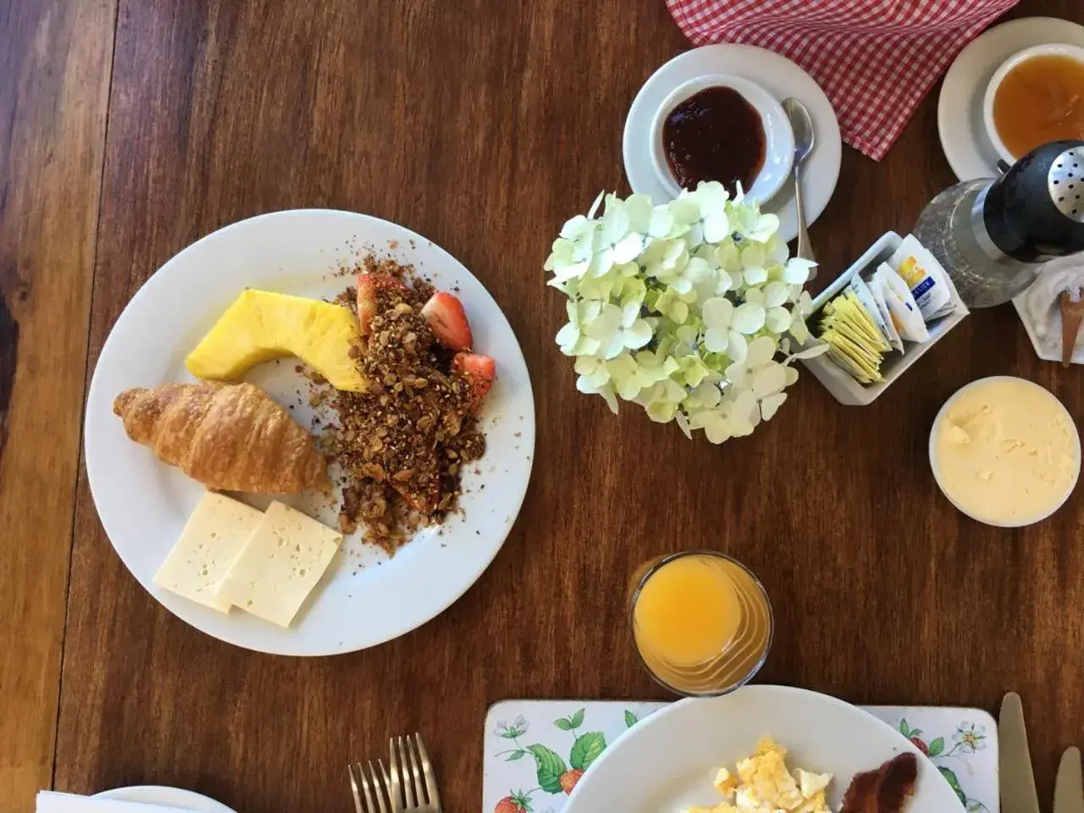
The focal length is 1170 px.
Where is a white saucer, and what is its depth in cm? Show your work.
Position in the image: (773, 84)
Edge pixels: (637, 96), (840, 149)
Size in pixels = √((840 - 637)² + (149 - 96)²) = 210 px
Real size ≈ 12.9 cm
Distance = focal length · real size / size in pixels = 1170 · 12.9 / 210 = 71.9 cm
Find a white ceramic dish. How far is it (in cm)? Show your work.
Position in the image: (173, 495)
Edge pixels: (153, 278), (459, 596)
Size in pixels = √((459 - 153)² + (596 - 278)²) = 441 px
Real size ≈ 27.1 cm
Distance = focal length · real size / size in pixels = 1170 · 27.1 / 441 = 71.9 cm
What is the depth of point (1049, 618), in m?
0.73
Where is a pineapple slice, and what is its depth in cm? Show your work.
Position in the image: (279, 340)
Edge pixels: (204, 337), (356, 337)
Size in pixels = 356 - 204 = 152 px
Real size ≈ 9.2 cm
Distance = focal length · real size / size in pixels = 1170 · 9.2 / 152 = 70.8 cm
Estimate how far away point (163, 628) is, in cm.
73.6
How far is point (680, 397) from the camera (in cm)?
56.5
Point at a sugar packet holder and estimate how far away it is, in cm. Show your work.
Position in the image: (893, 360)
Edge pixels: (835, 397), (902, 239)
Size in pixels = √((902 - 835)² + (397 - 239)²) = 172 px
Real size ≈ 9.9 cm
Distance = focal length · real size / size in pixels = 1170 · 9.9 / 172 = 67.3 cm
